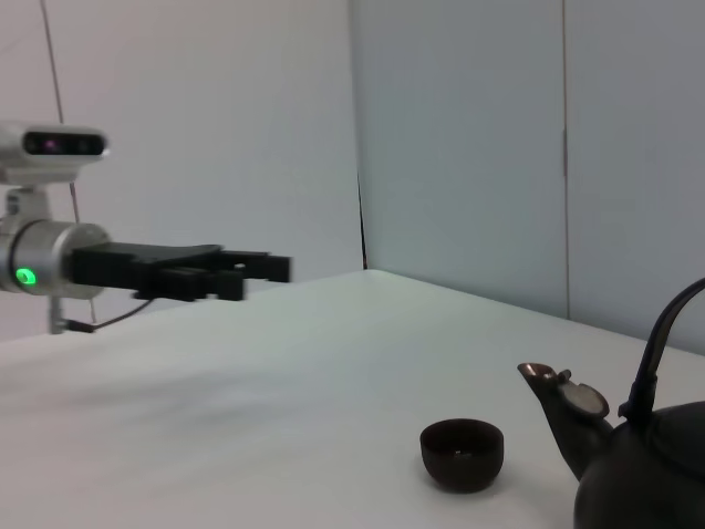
Input: What's the distance to the spot at pixel 287,45 from the camera position in millimeters? Number only.
Output: 914
Input: So how far away from us is the spot at pixel 190,459 in this picture in millimeters? Number only.
Output: 471
Input: Let me know the depth of the spot at pixel 302,105. Answer in millimeters. Number only.
Output: 942
Input: How far is the spot at pixel 284,16 from where the picture was taken in millimeters? Number only.
Output: 905
Input: what depth is the spot at pixel 396,266 at
Answer in millimeters. Number only.
Output: 987
Input: Between the spot at pixel 284,16 and the spot at pixel 302,105, how far is it in millimeters? Number only.
Output: 118
Input: Any idea how far the spot at pixel 107,366 is from the spot at pixel 396,266 in millimeters? Number only.
Output: 449
